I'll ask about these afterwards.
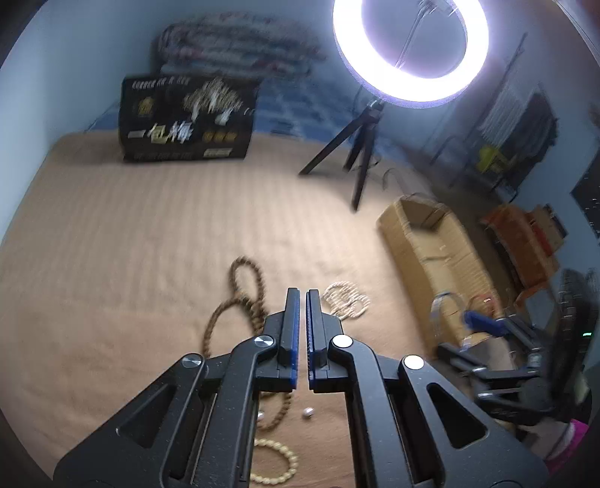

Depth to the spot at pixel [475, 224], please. 134.7 centimeters
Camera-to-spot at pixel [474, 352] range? 27.7 centimeters
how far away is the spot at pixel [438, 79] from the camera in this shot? 25.6 centimeters
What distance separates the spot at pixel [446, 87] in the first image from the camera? 26.3 centimeters
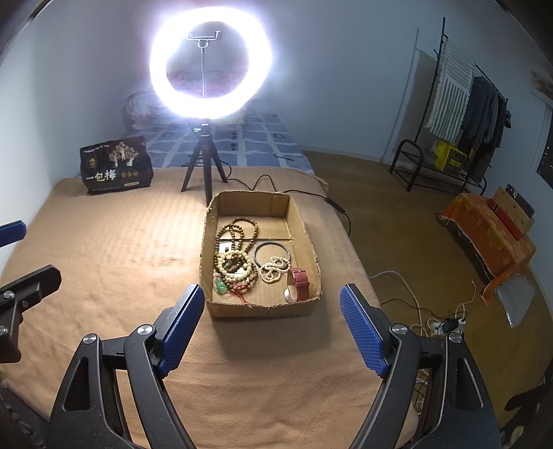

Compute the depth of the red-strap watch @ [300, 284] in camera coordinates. 29.2 centimeters
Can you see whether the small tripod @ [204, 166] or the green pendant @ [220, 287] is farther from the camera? The small tripod
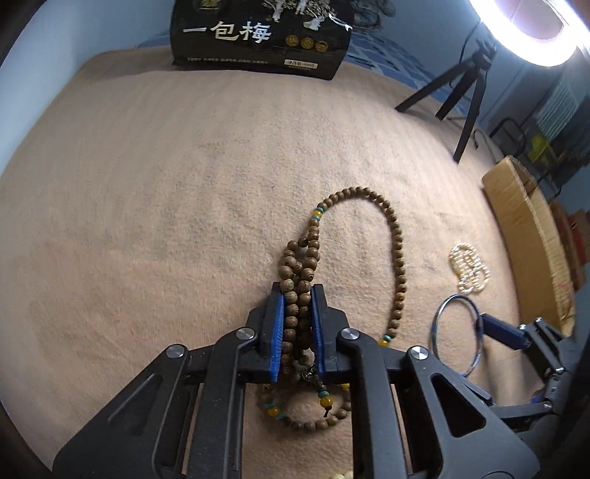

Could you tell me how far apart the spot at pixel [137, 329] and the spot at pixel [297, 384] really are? 9.2 centimeters
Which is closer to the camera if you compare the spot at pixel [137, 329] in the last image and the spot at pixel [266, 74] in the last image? The spot at pixel [137, 329] in the last image
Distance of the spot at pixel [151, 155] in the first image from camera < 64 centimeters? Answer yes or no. Yes
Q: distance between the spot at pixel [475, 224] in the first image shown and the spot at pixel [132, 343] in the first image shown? 188.4 centimeters
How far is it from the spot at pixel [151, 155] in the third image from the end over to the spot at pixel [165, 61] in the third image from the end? 75.0 centimeters
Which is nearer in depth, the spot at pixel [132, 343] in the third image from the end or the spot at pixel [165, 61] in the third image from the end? The spot at pixel [132, 343] in the third image from the end
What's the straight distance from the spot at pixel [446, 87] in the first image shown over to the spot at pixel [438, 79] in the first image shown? 2.1 centimeters
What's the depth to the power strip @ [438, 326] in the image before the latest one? 58.2 centimeters
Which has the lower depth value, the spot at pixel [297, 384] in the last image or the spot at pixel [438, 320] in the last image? The spot at pixel [297, 384] in the last image
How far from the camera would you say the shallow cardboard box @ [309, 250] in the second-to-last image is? 35.3 centimeters
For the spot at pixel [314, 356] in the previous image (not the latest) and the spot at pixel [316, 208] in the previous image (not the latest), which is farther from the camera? The spot at pixel [316, 208] in the previous image (not the latest)
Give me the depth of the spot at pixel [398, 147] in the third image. 22.3 centimeters
